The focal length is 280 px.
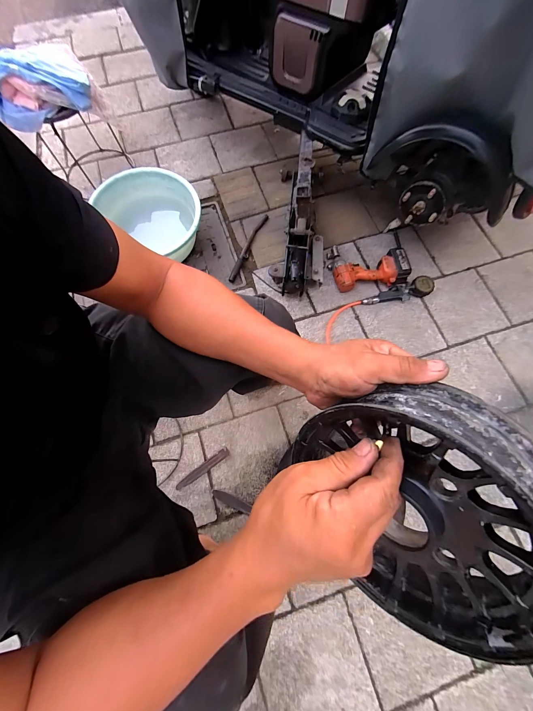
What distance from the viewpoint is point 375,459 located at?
0.725 feet

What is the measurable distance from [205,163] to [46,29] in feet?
4.366

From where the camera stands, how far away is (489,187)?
0.731 metres

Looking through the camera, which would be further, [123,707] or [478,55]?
[478,55]

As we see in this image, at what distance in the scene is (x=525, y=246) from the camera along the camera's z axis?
1023 mm

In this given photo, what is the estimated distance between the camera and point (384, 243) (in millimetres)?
1033

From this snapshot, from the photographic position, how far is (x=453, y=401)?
0.235 metres

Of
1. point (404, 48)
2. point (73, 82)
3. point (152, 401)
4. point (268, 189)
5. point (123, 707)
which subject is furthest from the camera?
point (268, 189)

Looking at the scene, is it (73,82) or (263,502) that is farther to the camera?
(73,82)

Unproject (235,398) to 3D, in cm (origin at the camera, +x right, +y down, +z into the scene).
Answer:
(-9.8, 13.3, 86.1)

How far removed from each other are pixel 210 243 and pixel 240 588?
109.3 centimetres

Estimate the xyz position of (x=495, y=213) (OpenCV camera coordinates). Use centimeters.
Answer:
(60.0, -37.0, 72.5)

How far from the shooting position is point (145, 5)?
0.860 m

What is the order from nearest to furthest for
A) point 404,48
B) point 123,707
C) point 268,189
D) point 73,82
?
point 123,707, point 404,48, point 73,82, point 268,189

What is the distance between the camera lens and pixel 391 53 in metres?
0.636

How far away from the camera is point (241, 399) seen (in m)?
0.863

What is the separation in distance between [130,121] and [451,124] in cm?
124.5

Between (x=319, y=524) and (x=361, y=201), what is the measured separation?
1104 mm

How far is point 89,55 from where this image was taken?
1418 millimetres

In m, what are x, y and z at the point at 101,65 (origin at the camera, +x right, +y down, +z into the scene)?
(-0.826, -1.447, 1.383)

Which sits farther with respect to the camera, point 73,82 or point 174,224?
point 174,224

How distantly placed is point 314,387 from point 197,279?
0.194 meters

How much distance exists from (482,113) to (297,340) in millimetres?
750
